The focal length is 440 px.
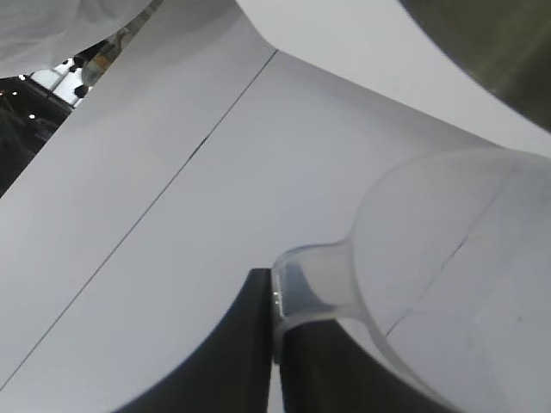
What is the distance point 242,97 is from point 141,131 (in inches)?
6.54

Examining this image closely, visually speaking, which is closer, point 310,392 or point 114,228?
point 310,392

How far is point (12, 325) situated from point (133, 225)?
0.23 meters

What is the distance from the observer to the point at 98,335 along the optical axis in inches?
23.90

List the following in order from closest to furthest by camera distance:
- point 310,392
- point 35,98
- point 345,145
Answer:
point 310,392 → point 345,145 → point 35,98

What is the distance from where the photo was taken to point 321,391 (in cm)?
6.5

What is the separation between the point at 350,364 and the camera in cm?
7.5

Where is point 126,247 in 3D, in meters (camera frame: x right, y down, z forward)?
(-0.218, 0.074, 0.632)

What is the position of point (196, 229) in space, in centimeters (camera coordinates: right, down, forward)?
(-11.4, 4.6, 60.3)

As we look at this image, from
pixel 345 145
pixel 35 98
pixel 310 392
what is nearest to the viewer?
pixel 310 392

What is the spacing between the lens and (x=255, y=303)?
0.322 ft

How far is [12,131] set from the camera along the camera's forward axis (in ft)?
7.77

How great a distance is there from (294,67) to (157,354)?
425 millimetres

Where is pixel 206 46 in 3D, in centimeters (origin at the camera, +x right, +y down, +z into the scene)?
(-11.4, -22.7, 68.3)

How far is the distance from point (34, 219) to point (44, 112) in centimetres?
190.5

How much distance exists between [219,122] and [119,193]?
181 millimetres

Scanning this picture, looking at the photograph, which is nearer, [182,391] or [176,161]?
[182,391]

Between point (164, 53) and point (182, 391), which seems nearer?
point (182, 391)

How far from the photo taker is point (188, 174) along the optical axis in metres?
0.63

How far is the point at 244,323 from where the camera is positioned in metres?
0.09

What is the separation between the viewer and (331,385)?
0.07m

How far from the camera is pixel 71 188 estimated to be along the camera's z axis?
690 mm
